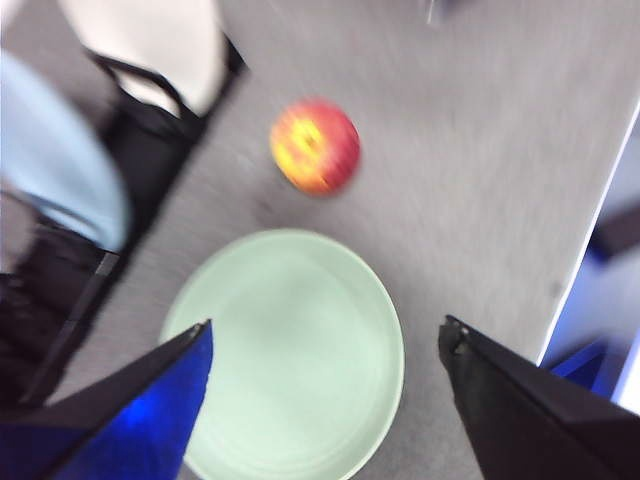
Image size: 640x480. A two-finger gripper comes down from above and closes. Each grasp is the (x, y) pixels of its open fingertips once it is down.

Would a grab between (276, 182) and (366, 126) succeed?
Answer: Yes

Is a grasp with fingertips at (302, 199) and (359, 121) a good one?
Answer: Yes

